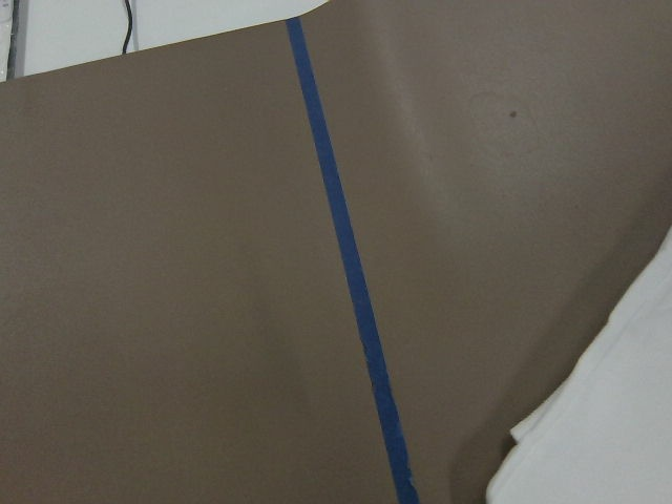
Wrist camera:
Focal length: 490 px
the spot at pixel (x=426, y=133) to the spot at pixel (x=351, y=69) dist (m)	0.070
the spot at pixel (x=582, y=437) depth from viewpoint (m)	0.246
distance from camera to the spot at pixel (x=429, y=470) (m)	0.245
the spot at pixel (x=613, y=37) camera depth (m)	0.325
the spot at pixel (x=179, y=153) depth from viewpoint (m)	0.315
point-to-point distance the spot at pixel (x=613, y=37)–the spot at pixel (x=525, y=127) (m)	0.095
